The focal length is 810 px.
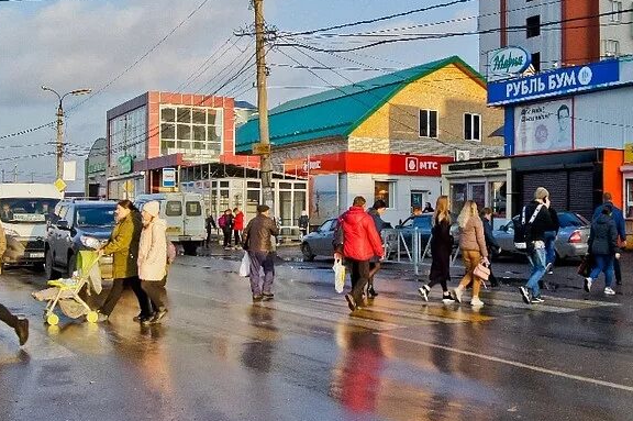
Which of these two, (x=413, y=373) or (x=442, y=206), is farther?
(x=442, y=206)

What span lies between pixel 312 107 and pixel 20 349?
134 feet

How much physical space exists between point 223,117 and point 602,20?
85.9 ft

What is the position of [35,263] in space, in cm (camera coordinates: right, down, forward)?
(-742, 140, 2208)

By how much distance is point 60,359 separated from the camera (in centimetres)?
867

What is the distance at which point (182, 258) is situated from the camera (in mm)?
27960

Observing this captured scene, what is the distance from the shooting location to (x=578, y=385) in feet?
23.3

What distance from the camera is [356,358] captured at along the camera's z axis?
850cm

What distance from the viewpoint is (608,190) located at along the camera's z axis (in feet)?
89.8

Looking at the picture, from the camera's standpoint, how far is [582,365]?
8.00 m

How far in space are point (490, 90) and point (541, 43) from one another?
52.4ft

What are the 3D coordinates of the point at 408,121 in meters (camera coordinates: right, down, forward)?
(5.03, -4.87, 44.06)

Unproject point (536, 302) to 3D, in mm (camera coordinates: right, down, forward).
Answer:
(3656, 1531, 13246)

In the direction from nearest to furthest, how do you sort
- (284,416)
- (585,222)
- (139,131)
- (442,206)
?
(284,416)
(442,206)
(585,222)
(139,131)

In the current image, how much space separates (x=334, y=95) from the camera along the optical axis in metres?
50.3

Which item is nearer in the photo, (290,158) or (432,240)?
(432,240)

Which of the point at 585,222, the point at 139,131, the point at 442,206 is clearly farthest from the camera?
the point at 139,131

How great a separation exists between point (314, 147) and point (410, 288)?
28.9 meters

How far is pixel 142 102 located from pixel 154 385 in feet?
171

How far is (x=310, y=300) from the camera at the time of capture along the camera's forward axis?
46.9 feet

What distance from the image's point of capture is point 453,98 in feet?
152

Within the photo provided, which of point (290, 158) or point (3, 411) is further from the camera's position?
point (290, 158)

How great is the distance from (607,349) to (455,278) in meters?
10.4
